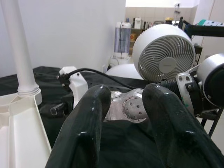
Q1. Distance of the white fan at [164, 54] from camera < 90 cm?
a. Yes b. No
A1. a

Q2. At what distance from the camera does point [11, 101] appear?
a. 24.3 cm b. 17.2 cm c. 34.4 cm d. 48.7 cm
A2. c

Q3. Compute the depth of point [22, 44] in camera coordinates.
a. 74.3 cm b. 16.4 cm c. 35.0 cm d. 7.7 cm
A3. c

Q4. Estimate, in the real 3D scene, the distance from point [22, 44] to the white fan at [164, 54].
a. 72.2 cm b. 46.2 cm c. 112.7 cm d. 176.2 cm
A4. b

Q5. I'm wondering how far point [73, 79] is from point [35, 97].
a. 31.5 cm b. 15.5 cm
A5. b

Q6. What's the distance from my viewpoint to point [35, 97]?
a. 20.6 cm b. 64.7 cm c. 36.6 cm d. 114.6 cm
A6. c

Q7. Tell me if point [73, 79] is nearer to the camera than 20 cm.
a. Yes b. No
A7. b

